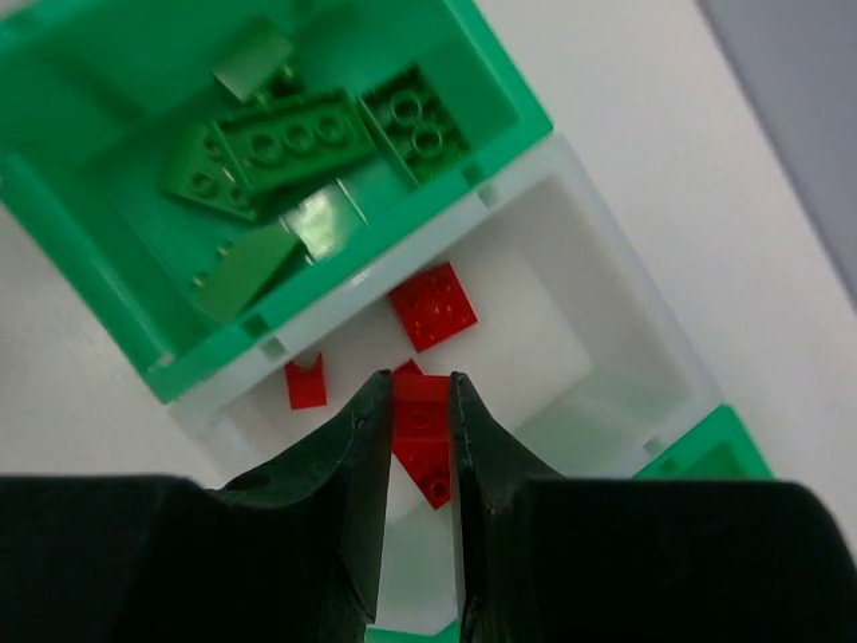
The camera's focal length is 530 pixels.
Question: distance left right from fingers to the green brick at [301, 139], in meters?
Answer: 0.054 meters left to line up with the green brick at [301, 139].

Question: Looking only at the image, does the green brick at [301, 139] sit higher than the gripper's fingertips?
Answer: Yes.

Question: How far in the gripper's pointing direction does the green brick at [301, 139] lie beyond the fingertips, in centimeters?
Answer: The green brick at [301, 139]: 11.9 centimeters.

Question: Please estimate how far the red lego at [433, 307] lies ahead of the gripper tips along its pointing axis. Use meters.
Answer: That'd be 0.074 meters.

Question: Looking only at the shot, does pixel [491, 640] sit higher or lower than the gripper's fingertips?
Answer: In the shot, pixel [491, 640] appears lower than the gripper's fingertips.

